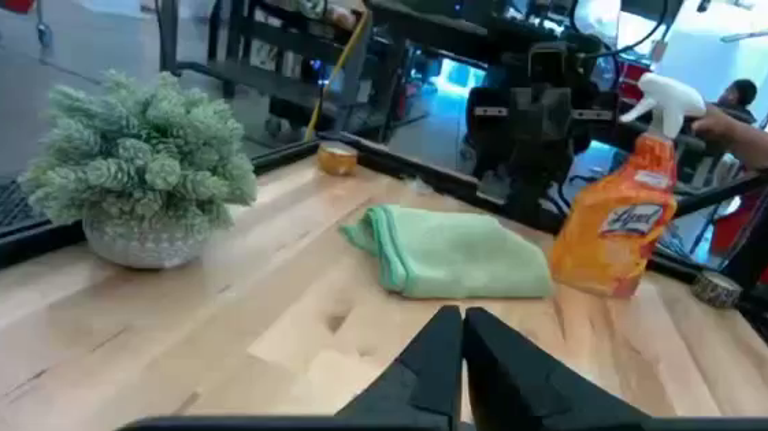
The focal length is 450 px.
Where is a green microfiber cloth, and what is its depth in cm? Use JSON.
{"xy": [451, 255], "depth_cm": 47.4}
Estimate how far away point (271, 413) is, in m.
0.281
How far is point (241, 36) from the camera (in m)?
2.842
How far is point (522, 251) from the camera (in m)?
0.514
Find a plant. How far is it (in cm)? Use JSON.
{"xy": [143, 163], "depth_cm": 29.1}
